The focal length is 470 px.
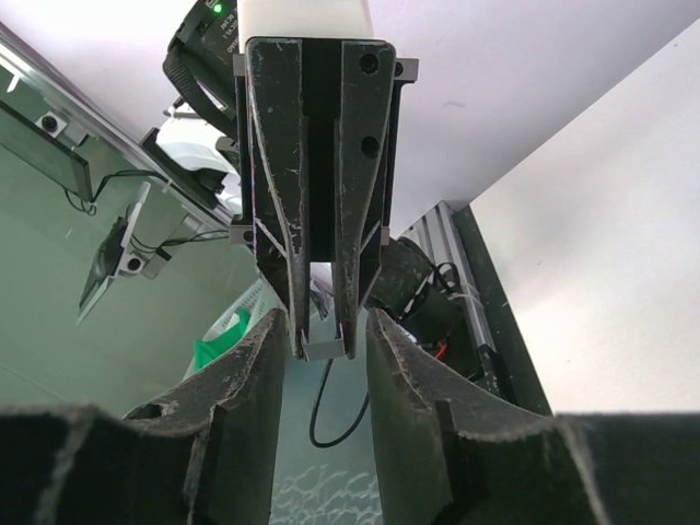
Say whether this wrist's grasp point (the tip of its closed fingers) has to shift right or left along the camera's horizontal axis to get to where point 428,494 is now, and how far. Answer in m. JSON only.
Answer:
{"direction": "right", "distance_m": 0.018}

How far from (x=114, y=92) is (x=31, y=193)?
31.52 inches

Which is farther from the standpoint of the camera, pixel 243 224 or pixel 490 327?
pixel 490 327

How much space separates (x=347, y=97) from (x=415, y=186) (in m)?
0.650

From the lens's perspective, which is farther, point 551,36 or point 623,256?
point 551,36

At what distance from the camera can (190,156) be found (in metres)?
0.476

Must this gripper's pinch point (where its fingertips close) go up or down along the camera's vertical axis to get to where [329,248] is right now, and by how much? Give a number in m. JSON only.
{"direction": "up", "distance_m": 0.024}

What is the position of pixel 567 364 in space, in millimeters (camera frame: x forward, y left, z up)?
(429, -195, -92)

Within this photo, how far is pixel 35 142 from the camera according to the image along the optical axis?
79.0cm

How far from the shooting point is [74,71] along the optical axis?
0.722m

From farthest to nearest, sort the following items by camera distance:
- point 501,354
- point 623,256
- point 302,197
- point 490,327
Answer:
point 490,327, point 501,354, point 623,256, point 302,197

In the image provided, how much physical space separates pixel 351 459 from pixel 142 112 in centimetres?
61.9

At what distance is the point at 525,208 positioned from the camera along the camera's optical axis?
2.072 feet

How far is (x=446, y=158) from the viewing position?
0.789 meters

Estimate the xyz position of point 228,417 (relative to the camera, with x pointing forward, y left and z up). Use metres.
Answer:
(0.069, 0.018, -0.023)

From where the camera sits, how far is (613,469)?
1.26 inches

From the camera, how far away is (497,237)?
0.636m

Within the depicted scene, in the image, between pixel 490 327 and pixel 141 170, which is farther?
pixel 141 170

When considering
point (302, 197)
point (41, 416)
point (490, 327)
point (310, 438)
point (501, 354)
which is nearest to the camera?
point (41, 416)

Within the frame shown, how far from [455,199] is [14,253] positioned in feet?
4.061

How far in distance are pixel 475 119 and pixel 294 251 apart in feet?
2.164

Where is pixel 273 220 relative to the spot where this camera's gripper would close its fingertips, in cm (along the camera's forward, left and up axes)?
(5.4, 2.5, 3.6)

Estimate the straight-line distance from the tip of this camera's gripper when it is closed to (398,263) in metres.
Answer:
0.366

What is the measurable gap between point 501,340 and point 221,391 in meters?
0.470

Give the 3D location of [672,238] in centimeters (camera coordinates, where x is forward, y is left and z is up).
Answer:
(42.9, -28.8, 2.1)

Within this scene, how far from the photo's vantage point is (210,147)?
1.340 ft

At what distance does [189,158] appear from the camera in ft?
1.575
